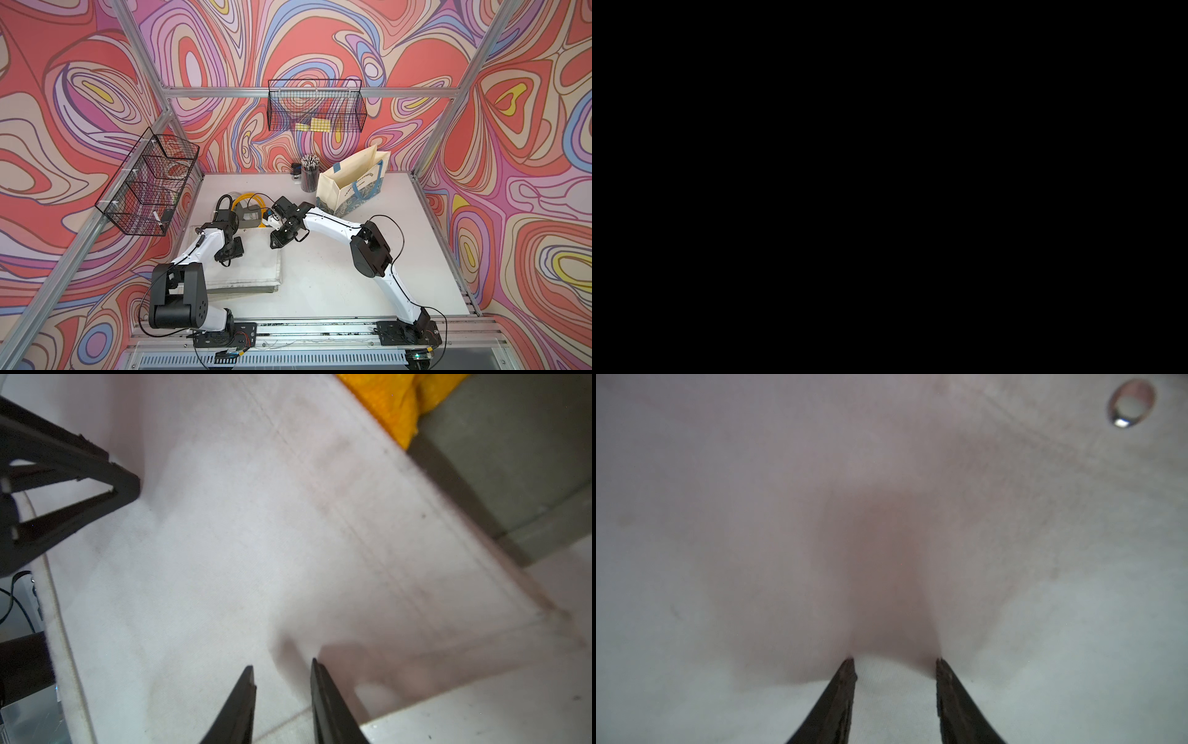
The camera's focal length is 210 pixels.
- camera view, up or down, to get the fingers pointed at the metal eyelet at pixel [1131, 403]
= up
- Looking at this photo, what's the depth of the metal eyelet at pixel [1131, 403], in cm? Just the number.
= 6.5
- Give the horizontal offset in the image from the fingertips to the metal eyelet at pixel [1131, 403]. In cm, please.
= 7.4 right
